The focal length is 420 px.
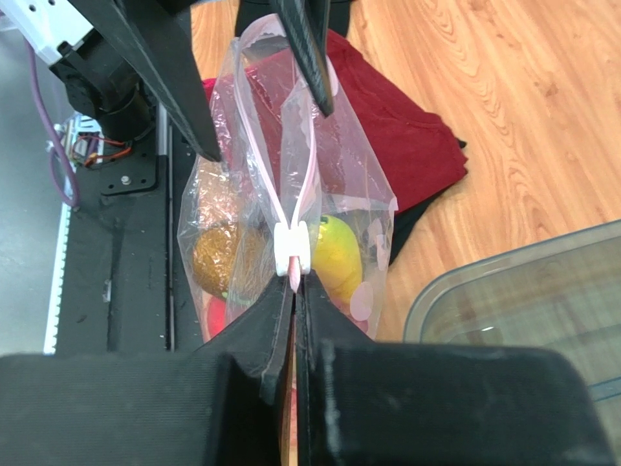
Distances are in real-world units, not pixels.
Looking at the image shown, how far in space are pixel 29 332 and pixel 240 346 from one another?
1.512 ft

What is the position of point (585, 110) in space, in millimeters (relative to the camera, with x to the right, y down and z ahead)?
(344, -153, 530)

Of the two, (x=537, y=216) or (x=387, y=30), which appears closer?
(x=537, y=216)

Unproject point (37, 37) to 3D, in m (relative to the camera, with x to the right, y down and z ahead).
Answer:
(-0.262, -0.187, 0.385)

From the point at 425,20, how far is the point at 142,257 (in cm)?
51.8

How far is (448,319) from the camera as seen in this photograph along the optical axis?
0.421 m

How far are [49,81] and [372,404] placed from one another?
2.385 ft

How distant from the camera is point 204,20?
2.107 ft

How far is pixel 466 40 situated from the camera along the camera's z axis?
1.951 ft

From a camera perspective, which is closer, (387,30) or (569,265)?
(569,265)

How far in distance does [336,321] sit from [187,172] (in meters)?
0.470

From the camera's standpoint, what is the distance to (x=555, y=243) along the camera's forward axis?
1.217 feet

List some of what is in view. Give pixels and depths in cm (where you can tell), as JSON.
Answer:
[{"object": "pale-pink strip", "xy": [265, 176]}, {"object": "white slider", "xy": [288, 251], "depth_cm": 13.1}]

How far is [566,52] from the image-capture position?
0.575 meters

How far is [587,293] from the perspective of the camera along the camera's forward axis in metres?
0.428

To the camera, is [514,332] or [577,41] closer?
[514,332]

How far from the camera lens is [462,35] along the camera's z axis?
59.9 centimetres

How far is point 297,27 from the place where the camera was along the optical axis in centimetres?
14.0
